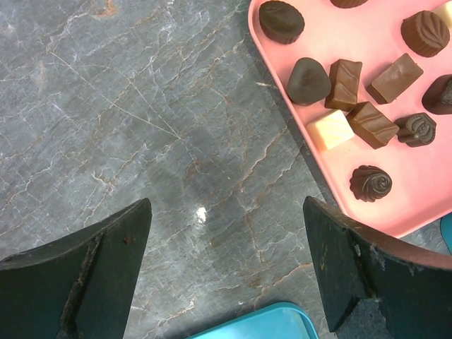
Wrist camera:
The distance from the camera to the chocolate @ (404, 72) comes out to 204mm.
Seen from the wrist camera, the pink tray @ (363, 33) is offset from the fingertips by 108mm right.
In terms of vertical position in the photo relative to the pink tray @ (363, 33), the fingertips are further down.
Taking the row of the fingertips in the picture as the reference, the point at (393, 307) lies below it.
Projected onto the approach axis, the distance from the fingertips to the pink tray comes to 142mm.
